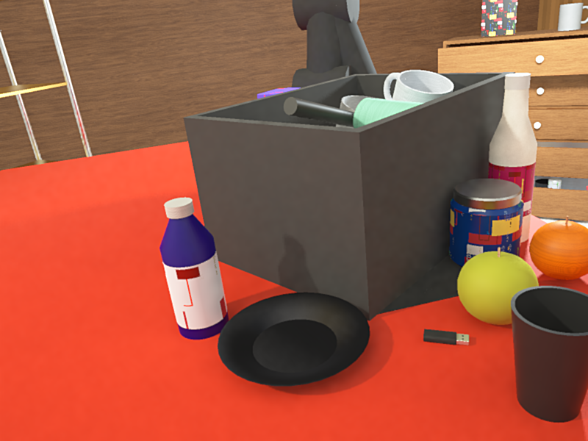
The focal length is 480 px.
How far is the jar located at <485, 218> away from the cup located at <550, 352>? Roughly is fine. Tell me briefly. Approximately 25 cm.
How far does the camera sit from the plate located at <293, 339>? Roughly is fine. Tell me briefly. 53 cm or so.
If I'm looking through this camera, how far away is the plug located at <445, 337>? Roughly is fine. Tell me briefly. About 50 cm.
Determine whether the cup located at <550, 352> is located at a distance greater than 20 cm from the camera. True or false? True
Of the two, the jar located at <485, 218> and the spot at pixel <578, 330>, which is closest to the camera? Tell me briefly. It looks like the spot at pixel <578, 330> is nearer.
